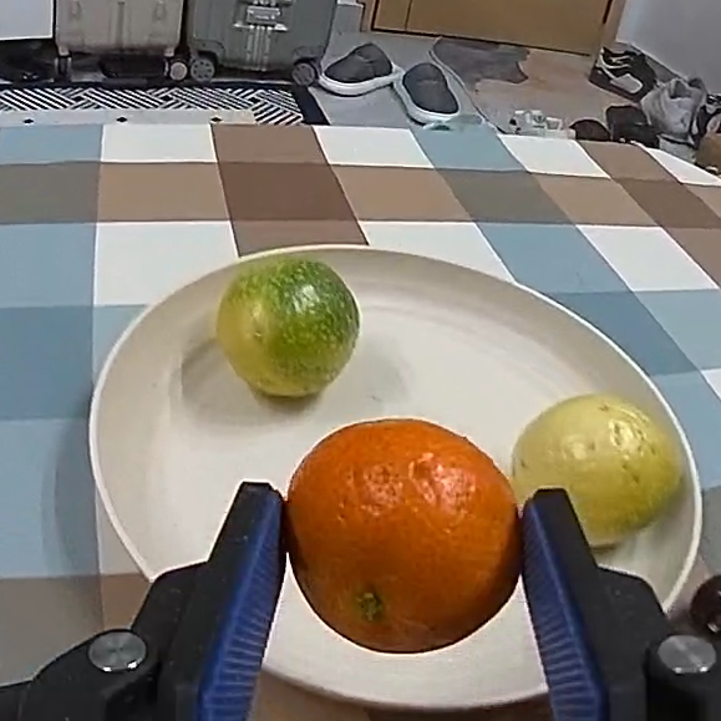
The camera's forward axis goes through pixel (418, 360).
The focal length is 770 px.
where is the green citrus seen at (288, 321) relative to the camera? answer as x, y, z in millimeters, using x right, y down, z forward.
(-41, 5, 273)

